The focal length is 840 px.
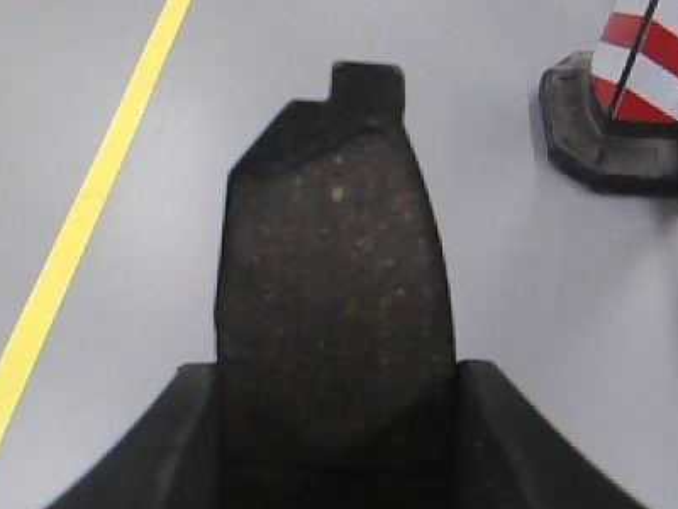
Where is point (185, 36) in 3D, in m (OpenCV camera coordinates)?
(-0.322, -0.458, 1.741)

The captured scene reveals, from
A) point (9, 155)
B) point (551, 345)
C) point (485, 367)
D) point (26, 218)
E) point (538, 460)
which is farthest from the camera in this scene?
point (9, 155)

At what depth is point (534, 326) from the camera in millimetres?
1329

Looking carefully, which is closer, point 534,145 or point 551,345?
point 551,345

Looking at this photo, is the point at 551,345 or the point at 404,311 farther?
the point at 551,345

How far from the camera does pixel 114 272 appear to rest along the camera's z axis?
1.317 m

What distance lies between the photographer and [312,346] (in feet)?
0.422

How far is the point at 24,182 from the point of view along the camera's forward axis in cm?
147.4

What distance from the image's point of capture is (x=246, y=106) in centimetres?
159.4

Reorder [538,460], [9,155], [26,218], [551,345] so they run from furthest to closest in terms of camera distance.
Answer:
1. [9,155]
2. [26,218]
3. [551,345]
4. [538,460]

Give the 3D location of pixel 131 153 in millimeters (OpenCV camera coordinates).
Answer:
(-375, -183, 1507)

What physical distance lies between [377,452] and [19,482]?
3.489 ft

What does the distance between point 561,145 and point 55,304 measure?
0.917m

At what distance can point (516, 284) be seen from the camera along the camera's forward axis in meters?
1.385

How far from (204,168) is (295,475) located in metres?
1.376

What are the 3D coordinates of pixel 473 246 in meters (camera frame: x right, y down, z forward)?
(0.231, -0.013, 1.438)

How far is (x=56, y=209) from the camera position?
1418 mm

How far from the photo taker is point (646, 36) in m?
1.387

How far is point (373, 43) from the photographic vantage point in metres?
1.710

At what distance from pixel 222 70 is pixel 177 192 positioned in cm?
35.1

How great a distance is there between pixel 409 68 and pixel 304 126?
1561 millimetres

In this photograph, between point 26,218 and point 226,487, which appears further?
point 26,218

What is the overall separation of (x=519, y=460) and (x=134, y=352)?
118.1 cm
